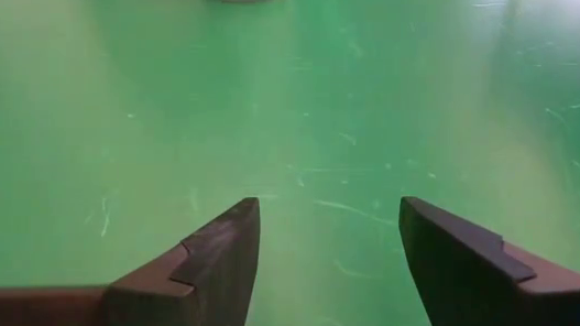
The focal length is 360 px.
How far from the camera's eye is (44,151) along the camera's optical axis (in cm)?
20.0

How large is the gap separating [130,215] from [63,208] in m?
0.035

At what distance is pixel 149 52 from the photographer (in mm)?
251

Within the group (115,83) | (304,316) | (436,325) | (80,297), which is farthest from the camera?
(115,83)

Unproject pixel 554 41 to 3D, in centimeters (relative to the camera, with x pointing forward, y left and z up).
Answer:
(24.8, -19.2, 8.8)

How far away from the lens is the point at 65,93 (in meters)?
0.227

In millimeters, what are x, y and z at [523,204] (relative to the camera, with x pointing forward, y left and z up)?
(172, -115, -20)

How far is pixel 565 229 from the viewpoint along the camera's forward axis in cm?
16.3

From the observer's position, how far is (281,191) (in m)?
0.180

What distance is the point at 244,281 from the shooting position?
0.287ft

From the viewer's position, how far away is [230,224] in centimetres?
8.6

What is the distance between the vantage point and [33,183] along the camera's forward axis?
0.613 ft

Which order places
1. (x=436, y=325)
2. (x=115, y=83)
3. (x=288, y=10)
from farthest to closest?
(x=288, y=10) > (x=115, y=83) > (x=436, y=325)

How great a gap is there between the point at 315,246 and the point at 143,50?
0.616 ft

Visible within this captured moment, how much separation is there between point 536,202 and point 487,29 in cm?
15.0

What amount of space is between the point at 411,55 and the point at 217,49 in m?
0.136

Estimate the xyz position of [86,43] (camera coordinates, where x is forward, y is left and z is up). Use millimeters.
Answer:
(259, 148, 87)

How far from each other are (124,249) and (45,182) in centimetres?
6.4

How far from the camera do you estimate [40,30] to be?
0.271m

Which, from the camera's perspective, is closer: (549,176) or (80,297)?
(80,297)

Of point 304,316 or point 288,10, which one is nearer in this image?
point 304,316

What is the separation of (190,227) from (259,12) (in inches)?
7.29

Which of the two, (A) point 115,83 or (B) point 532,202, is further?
(A) point 115,83
